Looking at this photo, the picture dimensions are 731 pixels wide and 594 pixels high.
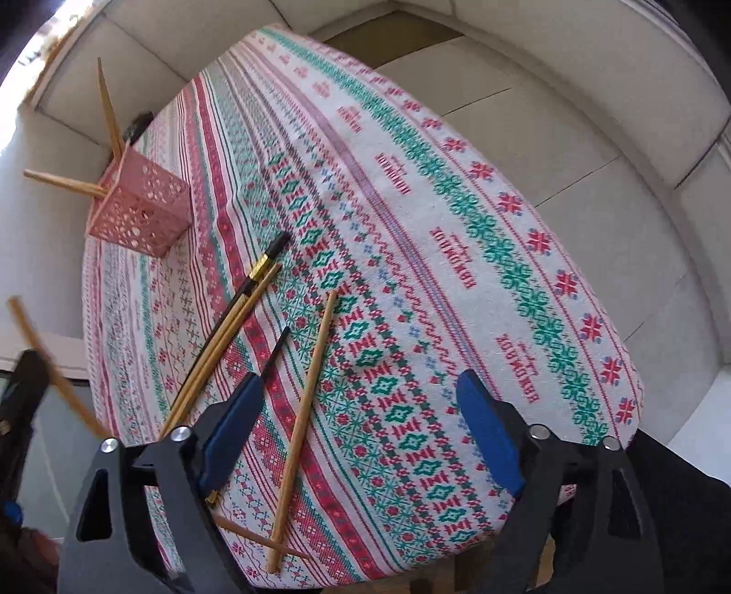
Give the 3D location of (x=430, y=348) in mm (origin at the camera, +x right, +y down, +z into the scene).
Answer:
(37, 25, 147)

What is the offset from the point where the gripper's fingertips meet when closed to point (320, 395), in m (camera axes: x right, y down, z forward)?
(-0.025, 0.020, 0.035)

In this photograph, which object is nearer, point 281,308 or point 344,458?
point 344,458

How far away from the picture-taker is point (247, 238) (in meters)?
0.210

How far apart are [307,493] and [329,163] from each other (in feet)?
0.778

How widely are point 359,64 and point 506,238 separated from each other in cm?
24.4

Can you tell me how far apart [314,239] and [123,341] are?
0.303 meters

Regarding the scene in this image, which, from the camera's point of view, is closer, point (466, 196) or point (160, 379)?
point (466, 196)

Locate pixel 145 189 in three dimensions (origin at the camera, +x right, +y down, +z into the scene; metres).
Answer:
(-0.199, -0.105, 0.189)

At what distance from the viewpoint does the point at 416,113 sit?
17.9 centimetres

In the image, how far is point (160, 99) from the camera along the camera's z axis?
61.1cm

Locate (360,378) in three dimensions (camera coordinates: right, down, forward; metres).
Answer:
(0.000, 0.044, 0.159)

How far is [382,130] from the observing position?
182 mm

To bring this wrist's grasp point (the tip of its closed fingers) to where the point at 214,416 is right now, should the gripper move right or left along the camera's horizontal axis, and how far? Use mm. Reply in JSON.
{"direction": "left", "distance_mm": 50}

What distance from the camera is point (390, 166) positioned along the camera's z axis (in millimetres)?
176

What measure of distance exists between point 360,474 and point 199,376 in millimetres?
147

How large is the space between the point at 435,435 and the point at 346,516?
0.083 meters

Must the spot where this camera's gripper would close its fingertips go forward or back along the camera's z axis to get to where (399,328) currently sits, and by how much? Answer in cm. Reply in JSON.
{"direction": "forward", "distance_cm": 2.5}

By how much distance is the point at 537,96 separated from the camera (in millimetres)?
446

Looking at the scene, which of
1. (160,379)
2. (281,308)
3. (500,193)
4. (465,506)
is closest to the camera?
(465,506)

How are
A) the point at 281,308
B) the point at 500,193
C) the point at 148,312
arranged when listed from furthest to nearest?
the point at 148,312
the point at 281,308
the point at 500,193

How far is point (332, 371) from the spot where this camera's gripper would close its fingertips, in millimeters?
38

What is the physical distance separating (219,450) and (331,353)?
0.326ft

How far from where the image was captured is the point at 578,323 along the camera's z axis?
0.120 meters

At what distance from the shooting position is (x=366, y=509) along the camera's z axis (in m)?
0.141

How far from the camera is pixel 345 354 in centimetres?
16.2

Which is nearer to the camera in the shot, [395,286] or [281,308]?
[395,286]
